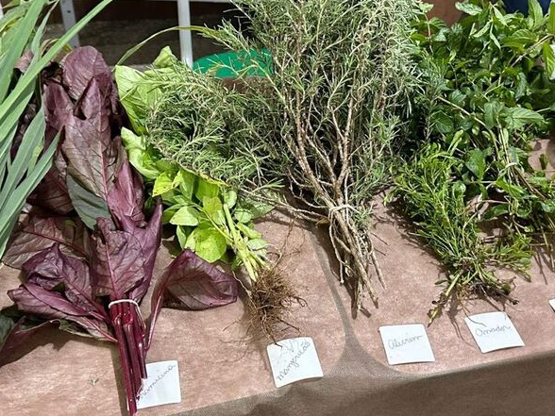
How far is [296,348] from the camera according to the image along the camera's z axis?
83 cm

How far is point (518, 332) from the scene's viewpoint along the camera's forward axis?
871mm

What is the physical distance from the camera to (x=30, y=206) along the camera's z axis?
93cm

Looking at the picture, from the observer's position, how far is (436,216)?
905mm

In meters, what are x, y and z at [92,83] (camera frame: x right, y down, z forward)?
(-0.27, -0.18, 0.95)

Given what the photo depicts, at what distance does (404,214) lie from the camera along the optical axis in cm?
100

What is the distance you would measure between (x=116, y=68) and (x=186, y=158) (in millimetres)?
232

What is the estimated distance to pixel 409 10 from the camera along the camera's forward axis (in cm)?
89

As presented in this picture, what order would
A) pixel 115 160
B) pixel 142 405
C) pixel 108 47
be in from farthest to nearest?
pixel 108 47 → pixel 115 160 → pixel 142 405

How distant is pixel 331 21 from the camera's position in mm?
891

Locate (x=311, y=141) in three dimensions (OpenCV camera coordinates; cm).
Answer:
(5, -9, 90)

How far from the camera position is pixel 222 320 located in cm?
86

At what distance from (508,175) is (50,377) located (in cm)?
70

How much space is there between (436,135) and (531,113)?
15 cm

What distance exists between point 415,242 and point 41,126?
22.1 inches

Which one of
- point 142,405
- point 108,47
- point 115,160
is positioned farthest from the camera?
point 108,47

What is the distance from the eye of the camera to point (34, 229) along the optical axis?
0.86 metres

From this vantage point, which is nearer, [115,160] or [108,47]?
[115,160]

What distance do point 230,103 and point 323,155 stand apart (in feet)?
0.49

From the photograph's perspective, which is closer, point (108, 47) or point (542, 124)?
point (542, 124)

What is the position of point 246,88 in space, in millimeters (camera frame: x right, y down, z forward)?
(-45, -178, 955)

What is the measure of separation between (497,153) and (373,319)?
1.04 feet
